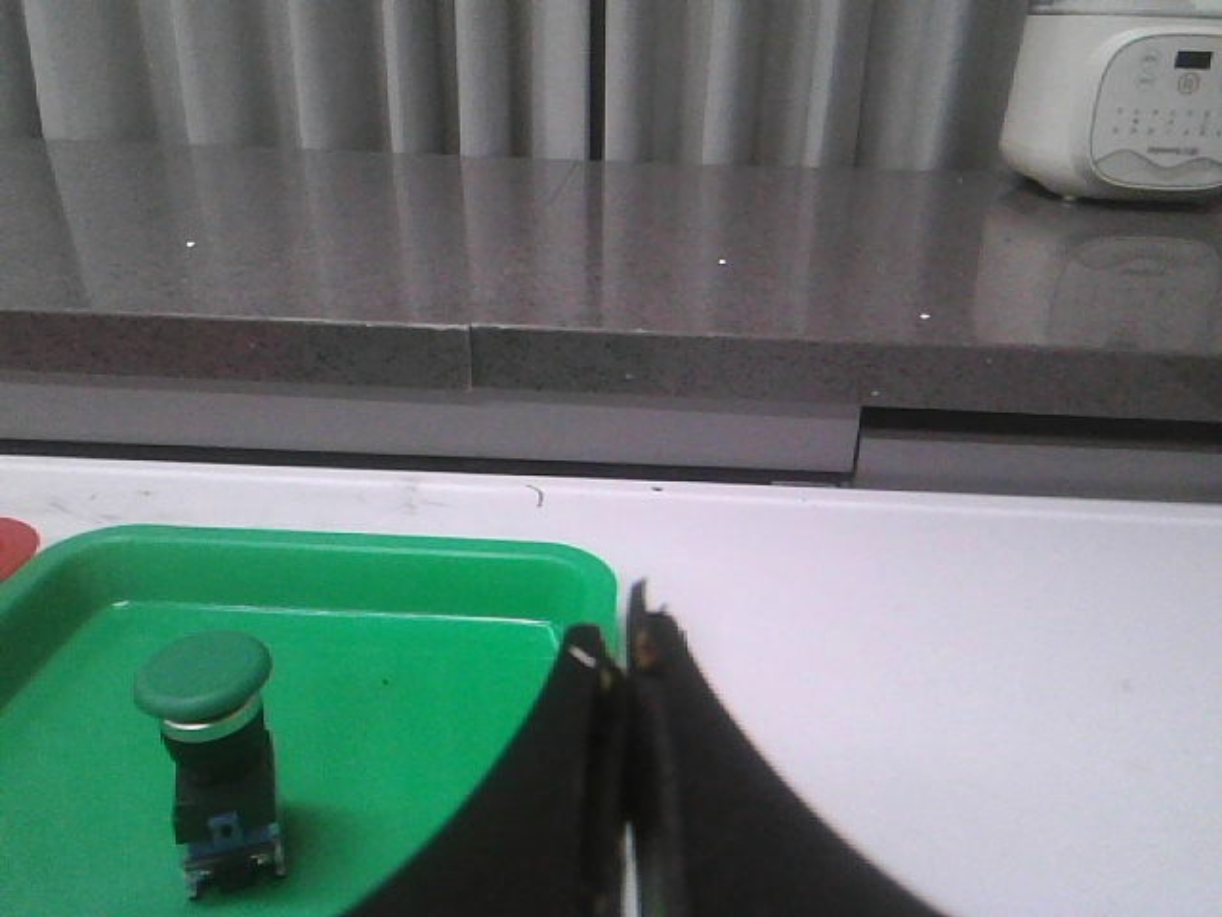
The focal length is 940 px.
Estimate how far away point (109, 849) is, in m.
0.313
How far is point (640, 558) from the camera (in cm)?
48.6
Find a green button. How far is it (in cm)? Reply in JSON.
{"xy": [205, 673], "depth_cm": 28.1}
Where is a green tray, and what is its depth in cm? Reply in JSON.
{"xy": [413, 644], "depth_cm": 41.4}
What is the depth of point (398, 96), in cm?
96.8
